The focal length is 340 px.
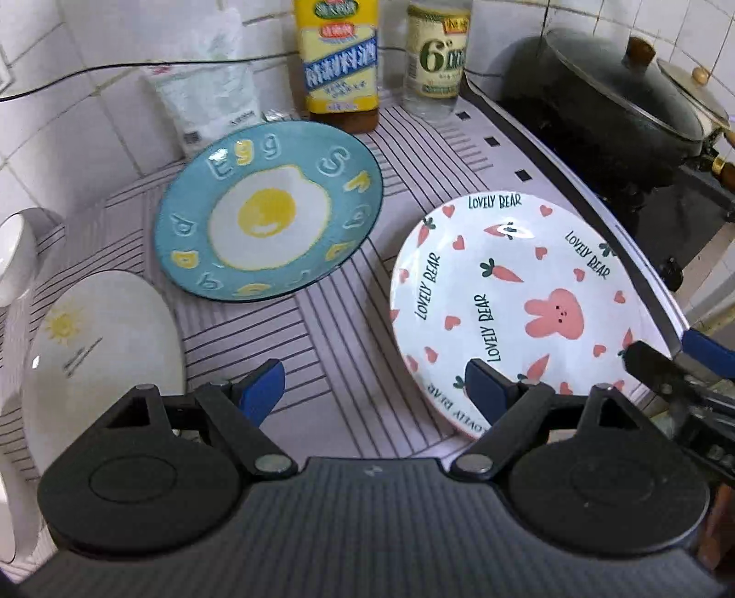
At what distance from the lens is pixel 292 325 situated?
24.4 centimetres

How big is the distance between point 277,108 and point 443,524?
1.331 ft

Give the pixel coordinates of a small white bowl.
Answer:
(14, 257)

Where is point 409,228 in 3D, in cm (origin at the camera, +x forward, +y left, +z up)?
(28.2, -3.2, 4.7)

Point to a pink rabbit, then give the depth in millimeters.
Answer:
[562,314], 236 millimeters

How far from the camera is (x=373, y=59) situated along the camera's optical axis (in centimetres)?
26.7

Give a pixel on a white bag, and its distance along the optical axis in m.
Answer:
(206, 92), 0.256 m

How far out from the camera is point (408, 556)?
0.128 feet

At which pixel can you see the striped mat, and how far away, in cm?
(331, 349), 23.5 cm

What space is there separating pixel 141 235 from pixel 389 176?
251mm

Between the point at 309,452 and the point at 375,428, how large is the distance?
0.149ft

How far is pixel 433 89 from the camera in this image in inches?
12.67

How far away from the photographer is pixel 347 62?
0.27 metres

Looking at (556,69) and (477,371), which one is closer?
(477,371)

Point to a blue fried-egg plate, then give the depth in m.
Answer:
(269, 212), 0.283 m

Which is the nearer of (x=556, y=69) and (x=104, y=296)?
(x=104, y=296)

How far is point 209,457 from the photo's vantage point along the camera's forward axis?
5.8 cm

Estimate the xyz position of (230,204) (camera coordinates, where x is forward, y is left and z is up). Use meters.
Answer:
(0.290, 0.127, 0.073)

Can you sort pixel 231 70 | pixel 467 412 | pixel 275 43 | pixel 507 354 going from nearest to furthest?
pixel 467 412 → pixel 507 354 → pixel 231 70 → pixel 275 43

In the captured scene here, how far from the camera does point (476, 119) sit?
1.184 ft

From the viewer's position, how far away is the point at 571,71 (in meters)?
0.28

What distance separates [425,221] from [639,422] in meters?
0.20
